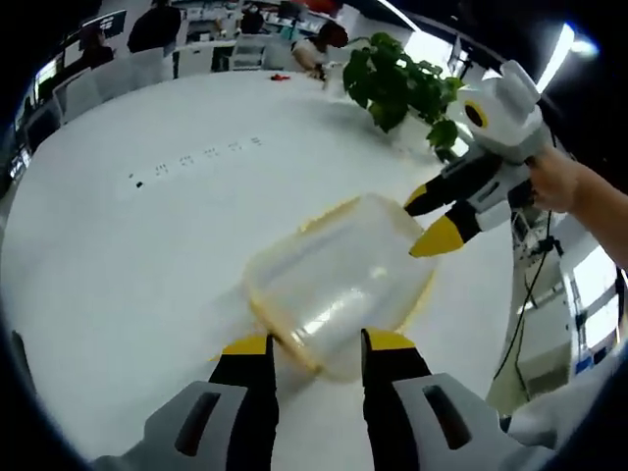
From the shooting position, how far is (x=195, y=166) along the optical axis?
252 mm

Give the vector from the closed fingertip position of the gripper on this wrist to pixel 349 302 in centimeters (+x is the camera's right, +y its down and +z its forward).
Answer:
(3.4, 1.8, 8.1)

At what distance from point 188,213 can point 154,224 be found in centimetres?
4.6

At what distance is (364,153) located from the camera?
0.417m

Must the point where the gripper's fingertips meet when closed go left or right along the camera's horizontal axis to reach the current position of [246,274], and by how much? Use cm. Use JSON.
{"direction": "left", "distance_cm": 6.8}

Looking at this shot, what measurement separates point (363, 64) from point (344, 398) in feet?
1.922

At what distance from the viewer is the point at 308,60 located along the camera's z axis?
2.914ft

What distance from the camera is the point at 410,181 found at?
0.420 meters

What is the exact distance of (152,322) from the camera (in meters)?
0.133

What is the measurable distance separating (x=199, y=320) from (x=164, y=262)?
0.071 meters

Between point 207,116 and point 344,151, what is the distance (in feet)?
0.995

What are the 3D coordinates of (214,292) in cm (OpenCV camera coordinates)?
(-9.9, 5.3, 17.4)

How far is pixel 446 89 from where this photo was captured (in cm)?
33.7

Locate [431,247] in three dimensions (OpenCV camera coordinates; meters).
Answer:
(0.094, 0.010, 0.158)

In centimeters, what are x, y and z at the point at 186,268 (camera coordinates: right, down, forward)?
(-13.1, 3.2, 17.6)

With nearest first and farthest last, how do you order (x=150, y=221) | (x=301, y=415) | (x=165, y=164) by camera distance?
(x=301, y=415), (x=150, y=221), (x=165, y=164)

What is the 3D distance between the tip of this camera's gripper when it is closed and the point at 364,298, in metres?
0.104

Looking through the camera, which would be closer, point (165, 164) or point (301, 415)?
point (301, 415)

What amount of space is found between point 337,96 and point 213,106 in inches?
17.81

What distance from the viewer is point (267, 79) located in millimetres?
584

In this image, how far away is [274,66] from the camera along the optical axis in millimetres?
1497

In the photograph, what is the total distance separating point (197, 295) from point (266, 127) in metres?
0.338

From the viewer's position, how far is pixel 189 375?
122mm

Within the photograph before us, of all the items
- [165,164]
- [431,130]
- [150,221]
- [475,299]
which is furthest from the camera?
[431,130]

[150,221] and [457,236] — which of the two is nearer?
[457,236]

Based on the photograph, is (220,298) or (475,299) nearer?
(220,298)

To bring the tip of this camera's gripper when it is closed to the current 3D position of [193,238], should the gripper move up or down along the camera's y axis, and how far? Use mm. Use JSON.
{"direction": "up", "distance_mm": 48}
